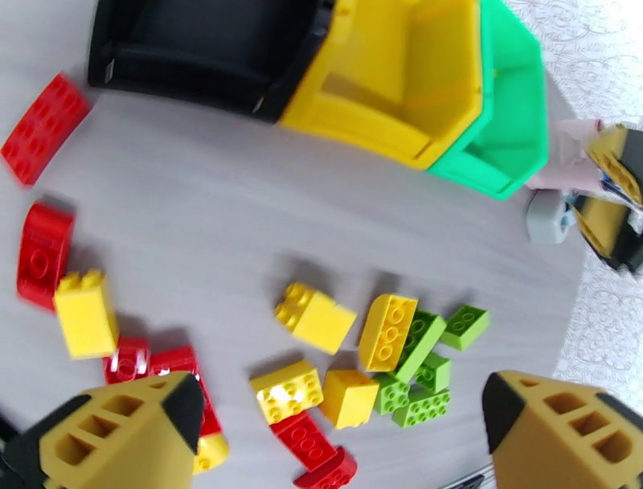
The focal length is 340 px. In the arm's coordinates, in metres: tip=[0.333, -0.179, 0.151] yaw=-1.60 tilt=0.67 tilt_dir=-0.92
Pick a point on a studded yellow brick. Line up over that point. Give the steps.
Studded yellow brick: at (81, 299)
Where the gripper would land: (219, 296)
Error right in the image: about -0.089 m
Error up in the image: about 0.010 m
Image right, in the arm's axes = (cos(yaw), sin(yaw)) = (cos(-1.60), sin(-1.60)) = (-0.029, -1.000)
Image up, in the arm's axes = (-sin(yaw), cos(yaw)) = (1.000, -0.029)
Move = error right * image right + error up * image up = -0.089 * (-0.029, -1.000) + 0.010 * (1.000, -0.029) = (0.013, 0.089) m
New position = tip + move = (0.333, -0.179) + (0.013, 0.089) = (0.346, -0.090) m
Distance to move = sqrt(0.013^2 + 0.089^2) = 0.090 m
Lined up before the move (within 0.02 m)? 0.090 >= 0.02, so no
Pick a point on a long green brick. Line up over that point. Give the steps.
Long green brick: at (427, 326)
Where the gripper would land: (219, 296)
Error right in the image: about 0.173 m
Error up in the image: about -0.046 m
Image right, in the arm's axes = (cos(yaw), sin(yaw)) = (cos(-1.60), sin(-1.60)) = (-0.029, -1.000)
Image up, in the arm's axes = (-sin(yaw), cos(yaw)) = (1.000, -0.029)
Move = error right * image right + error up * image up = 0.173 * (-0.029, -1.000) + (-0.046) * (1.000, -0.029) = (-0.051, -0.172) m
New position = tip + move = (0.333, -0.179) + (-0.051, -0.172) = (0.282, -0.351) m
Distance to move = sqrt((-0.051)^2 + (-0.172)^2) = 0.179 m
Lined up before the move (within 0.02 m)? 0.179 >= 0.02, so no
